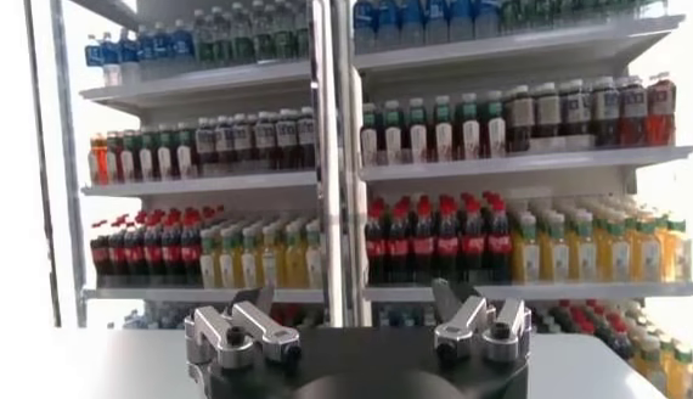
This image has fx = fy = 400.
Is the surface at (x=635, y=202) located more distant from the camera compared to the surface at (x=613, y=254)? Yes
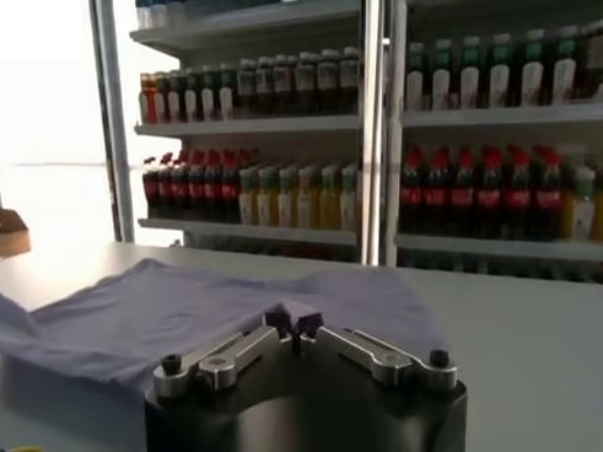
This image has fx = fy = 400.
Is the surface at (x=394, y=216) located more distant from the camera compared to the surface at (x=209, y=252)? Yes
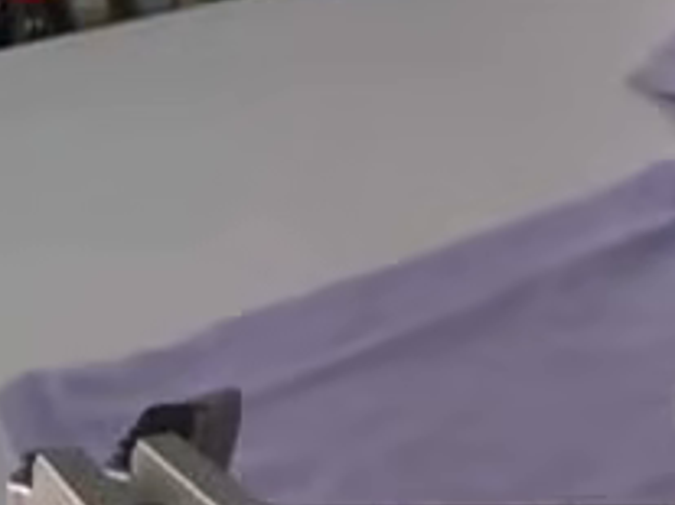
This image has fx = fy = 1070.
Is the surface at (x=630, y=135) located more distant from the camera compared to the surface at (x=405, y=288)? Yes
